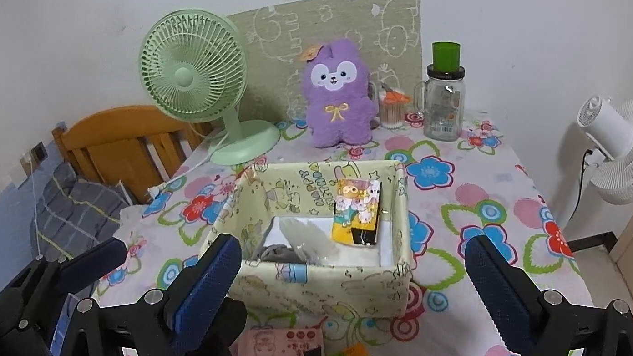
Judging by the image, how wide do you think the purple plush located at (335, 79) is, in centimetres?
12.4 cm
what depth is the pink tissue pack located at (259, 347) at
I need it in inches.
9.0 in
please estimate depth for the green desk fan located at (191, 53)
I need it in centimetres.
37.9 cm
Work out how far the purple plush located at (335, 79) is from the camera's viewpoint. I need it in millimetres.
529 mm
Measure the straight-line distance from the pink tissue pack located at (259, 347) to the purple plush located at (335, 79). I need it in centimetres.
46.2 cm
